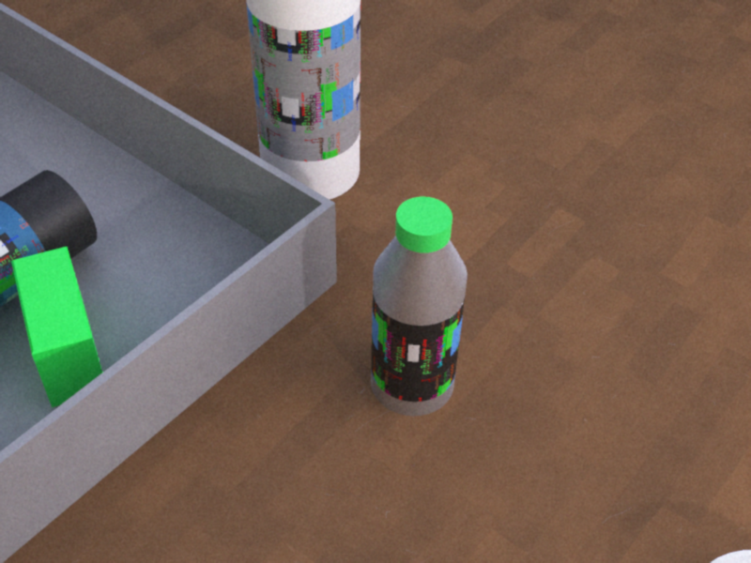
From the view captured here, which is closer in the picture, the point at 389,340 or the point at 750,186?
the point at 389,340

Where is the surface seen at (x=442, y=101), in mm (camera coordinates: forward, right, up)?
(842, 56, 150)

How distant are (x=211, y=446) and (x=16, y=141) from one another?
13.21 inches

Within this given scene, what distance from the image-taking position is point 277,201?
2.234 ft

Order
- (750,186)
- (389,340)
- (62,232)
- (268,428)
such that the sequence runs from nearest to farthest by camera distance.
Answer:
1. (389,340)
2. (268,428)
3. (62,232)
4. (750,186)

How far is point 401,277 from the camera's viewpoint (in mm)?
548

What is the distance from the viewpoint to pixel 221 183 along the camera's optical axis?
2.355ft

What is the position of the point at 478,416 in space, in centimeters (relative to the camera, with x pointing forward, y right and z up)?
(62.7, 6.4, -8.4)

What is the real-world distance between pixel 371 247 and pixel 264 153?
108 mm

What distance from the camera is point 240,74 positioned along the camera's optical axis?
2.833 feet

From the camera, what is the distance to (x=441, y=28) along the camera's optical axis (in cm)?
91.6

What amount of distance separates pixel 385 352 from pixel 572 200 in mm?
246

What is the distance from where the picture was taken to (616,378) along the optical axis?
2.128 ft

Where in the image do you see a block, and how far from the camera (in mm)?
[56,324], 596 mm

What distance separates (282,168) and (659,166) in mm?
296

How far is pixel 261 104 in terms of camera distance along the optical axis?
710 millimetres

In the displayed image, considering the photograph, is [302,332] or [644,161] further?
[644,161]

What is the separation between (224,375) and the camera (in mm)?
645
